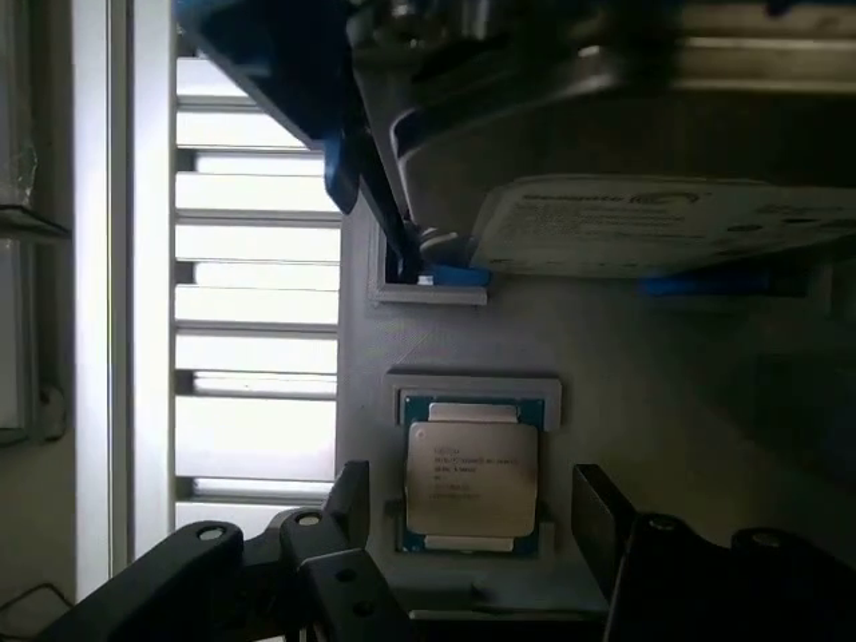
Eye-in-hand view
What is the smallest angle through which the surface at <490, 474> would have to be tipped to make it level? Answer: 3°
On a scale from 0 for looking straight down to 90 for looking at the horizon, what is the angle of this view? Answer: 5°
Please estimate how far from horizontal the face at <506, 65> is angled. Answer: 88°
